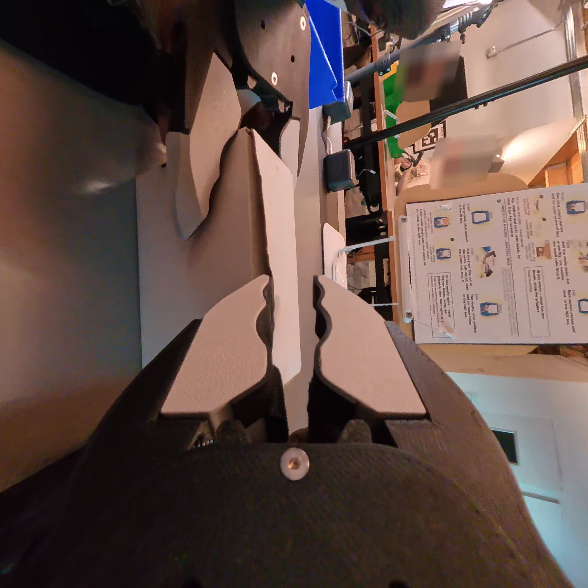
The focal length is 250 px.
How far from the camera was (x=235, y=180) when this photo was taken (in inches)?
5.59

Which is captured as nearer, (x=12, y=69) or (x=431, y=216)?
(x=12, y=69)

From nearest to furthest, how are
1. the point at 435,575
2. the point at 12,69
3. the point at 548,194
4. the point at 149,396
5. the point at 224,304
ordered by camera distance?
the point at 435,575 < the point at 149,396 < the point at 224,304 < the point at 12,69 < the point at 548,194

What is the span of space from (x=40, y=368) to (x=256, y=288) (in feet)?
0.430

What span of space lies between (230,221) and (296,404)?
1.096 feet

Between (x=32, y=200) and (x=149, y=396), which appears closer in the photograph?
(x=149, y=396)

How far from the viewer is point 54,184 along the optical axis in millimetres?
145

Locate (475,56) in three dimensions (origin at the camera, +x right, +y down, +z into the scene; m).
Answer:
(2.866, -3.752, 3.902)

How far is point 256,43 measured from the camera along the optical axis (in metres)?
0.130

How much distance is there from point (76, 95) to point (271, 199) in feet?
0.464

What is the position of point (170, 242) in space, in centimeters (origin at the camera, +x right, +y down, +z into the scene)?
(-8.4, -3.5, 16.8)

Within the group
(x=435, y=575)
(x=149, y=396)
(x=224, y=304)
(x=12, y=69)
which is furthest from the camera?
(x=12, y=69)

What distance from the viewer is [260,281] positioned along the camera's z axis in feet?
0.387

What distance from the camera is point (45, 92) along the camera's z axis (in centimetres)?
14.4

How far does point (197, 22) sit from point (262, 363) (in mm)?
149

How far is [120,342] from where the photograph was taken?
0.171 m

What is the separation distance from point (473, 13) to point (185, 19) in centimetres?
89.4

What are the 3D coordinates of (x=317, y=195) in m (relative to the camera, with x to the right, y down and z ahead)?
(0.050, -0.208, 0.523)

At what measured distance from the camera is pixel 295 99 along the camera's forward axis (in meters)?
0.170

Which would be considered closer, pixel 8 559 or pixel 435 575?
pixel 435 575

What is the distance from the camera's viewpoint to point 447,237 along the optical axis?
0.485 metres

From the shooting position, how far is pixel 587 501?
325.1cm

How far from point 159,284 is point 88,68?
0.140 m

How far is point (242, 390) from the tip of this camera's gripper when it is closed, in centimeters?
8.5

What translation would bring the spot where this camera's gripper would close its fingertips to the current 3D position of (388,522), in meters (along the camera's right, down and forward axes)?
(0.017, 0.048, -0.102)

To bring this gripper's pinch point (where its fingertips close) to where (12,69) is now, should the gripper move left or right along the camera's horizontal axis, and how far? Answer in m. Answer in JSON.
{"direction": "left", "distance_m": 0.150}

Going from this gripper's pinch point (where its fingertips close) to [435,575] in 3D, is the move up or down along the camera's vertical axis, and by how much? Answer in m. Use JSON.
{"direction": "down", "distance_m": 0.051}
